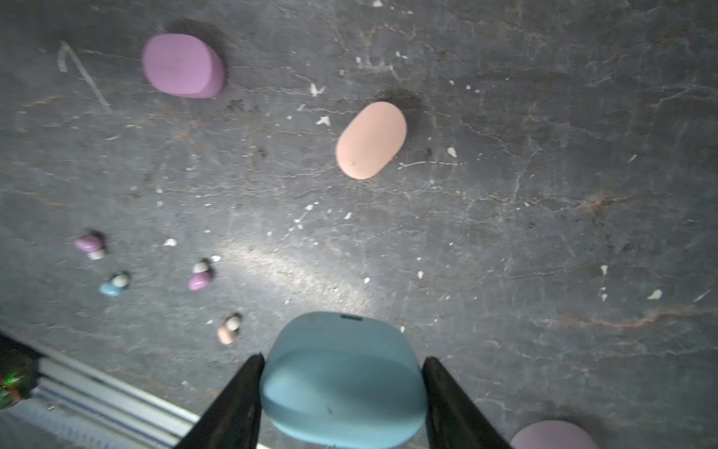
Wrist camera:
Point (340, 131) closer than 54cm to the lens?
yes

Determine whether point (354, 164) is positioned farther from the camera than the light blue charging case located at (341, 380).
yes

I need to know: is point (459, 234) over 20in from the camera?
no

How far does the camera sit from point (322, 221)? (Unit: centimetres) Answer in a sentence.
Measured from the camera, point (322, 221) is 23.7cm away.

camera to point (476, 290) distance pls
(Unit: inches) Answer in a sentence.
Relative to the camera, point (476, 290) sits at a depth of 9.2in.

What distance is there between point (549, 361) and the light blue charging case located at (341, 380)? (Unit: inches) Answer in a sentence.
The light blue charging case located at (341, 380) lies at a distance from point (549, 361) of about 10.4in.

